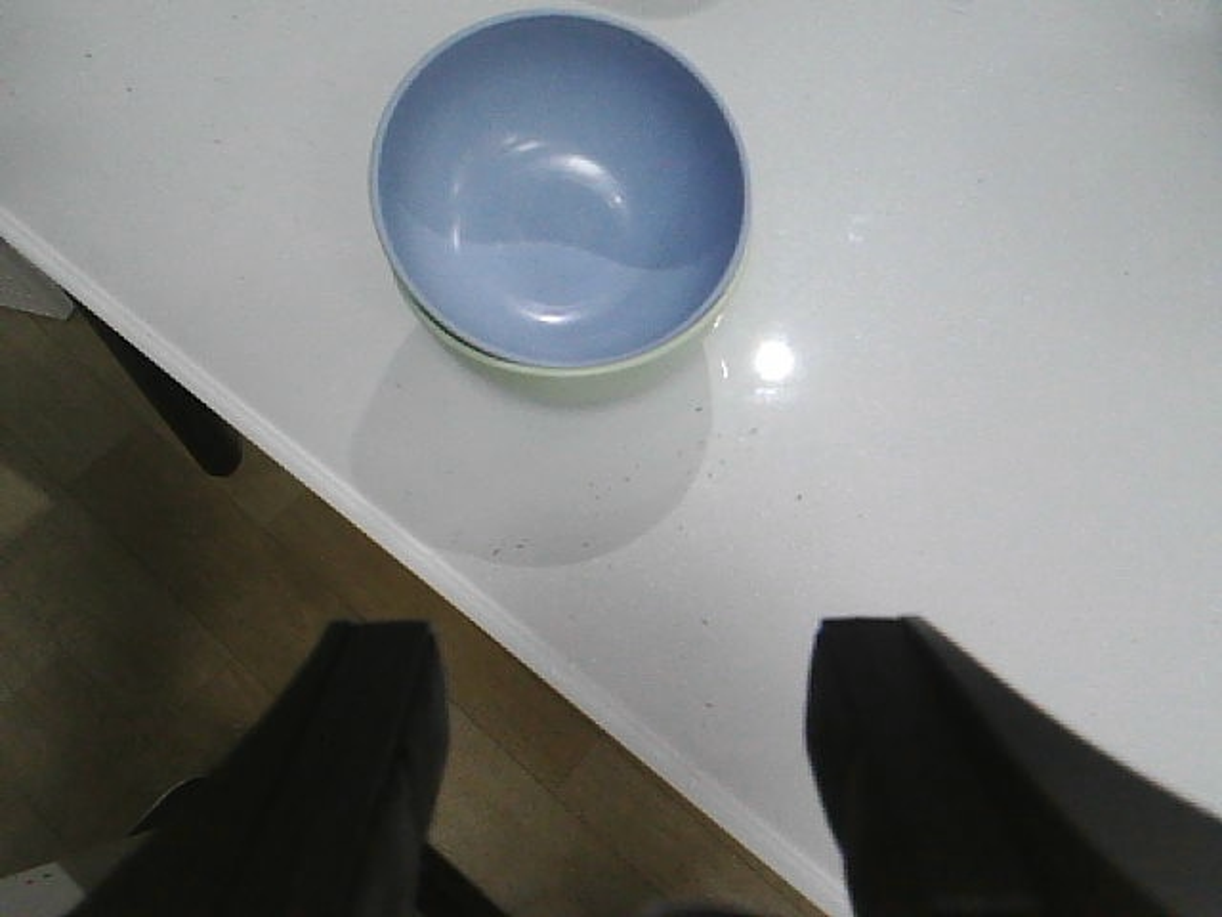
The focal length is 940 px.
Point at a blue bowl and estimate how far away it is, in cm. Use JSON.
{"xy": [558, 176], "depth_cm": 39.1}
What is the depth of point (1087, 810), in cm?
7.4
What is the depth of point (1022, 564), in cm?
34.2
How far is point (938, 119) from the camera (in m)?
0.445
